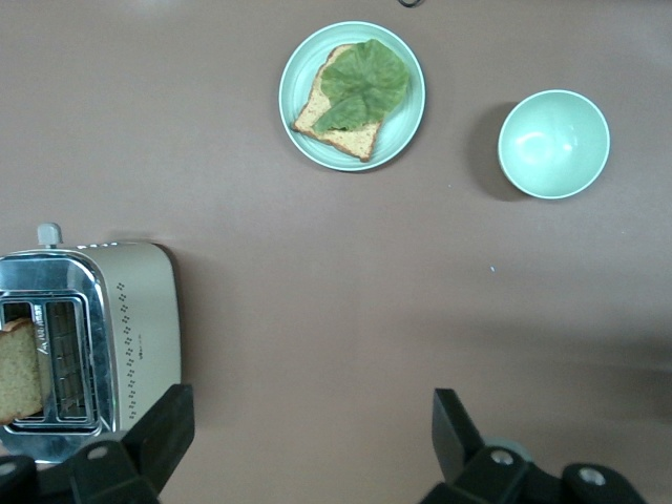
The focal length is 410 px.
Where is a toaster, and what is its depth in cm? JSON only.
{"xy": [99, 301], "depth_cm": 45.2}
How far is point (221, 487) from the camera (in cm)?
64.4
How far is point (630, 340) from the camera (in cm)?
57.2
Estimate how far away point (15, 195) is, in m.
0.63
